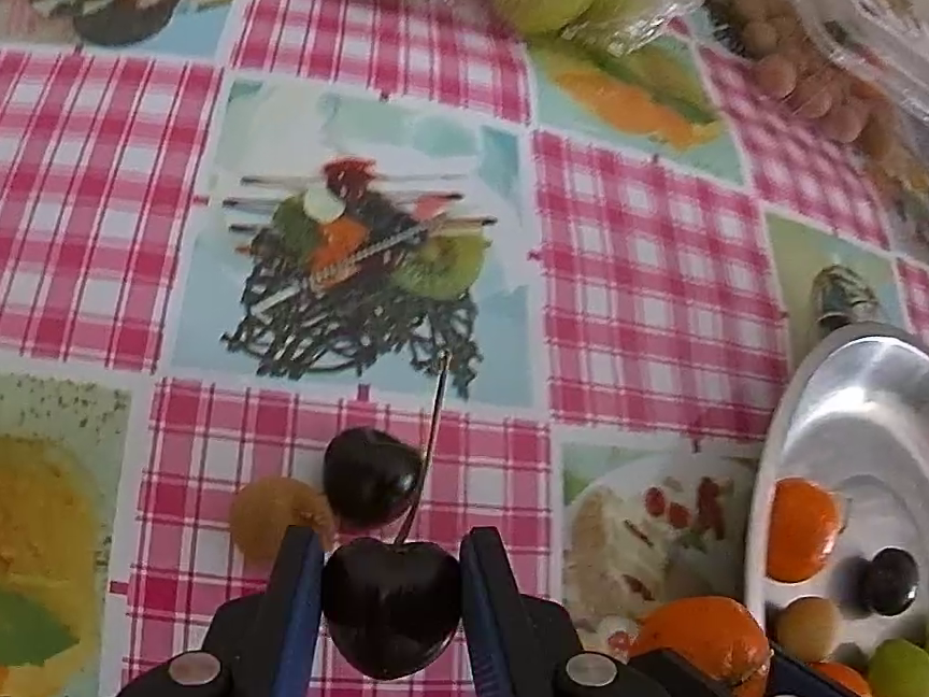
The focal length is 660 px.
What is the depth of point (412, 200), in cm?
23.0
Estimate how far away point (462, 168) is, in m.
0.241
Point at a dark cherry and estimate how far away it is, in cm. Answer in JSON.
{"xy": [392, 600], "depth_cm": 11.5}
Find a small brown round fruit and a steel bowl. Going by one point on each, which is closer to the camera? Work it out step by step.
Small brown round fruit: at (273, 503), depth ≈ 15.9 cm
Steel bowl: at (870, 421), depth ≈ 24.9 cm
Compare the depths: 15.9 < 24.9
Closer to the camera: small brown round fruit
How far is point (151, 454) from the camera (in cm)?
17.9
